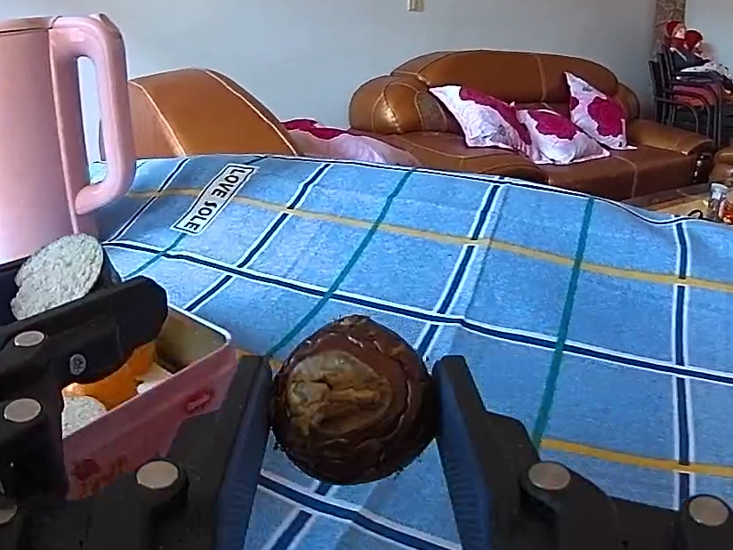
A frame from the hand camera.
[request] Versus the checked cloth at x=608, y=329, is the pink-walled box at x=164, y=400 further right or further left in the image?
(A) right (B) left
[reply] B
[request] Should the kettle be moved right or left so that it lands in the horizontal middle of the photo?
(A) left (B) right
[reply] B
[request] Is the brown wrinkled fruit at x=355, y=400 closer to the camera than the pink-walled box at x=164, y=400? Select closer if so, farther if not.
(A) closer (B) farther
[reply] A
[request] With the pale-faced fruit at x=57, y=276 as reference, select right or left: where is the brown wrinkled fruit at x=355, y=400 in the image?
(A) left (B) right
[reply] B
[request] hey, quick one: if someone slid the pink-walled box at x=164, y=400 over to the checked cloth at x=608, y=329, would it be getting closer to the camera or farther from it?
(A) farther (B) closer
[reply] A
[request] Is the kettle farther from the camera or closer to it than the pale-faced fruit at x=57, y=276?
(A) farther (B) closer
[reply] A
